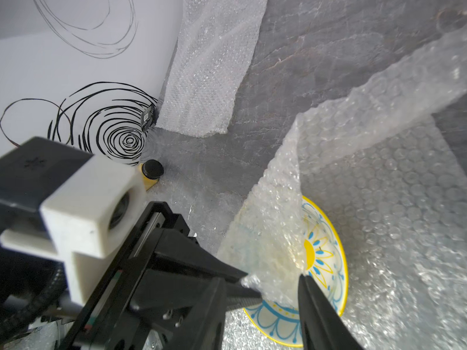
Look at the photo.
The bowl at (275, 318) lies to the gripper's right.
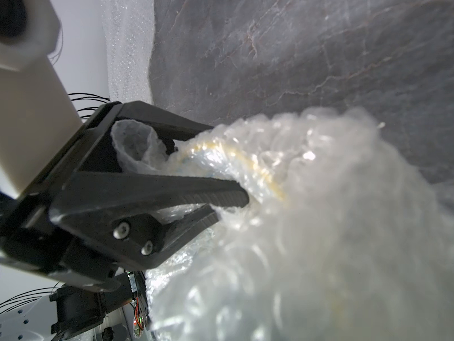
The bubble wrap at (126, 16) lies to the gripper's left.
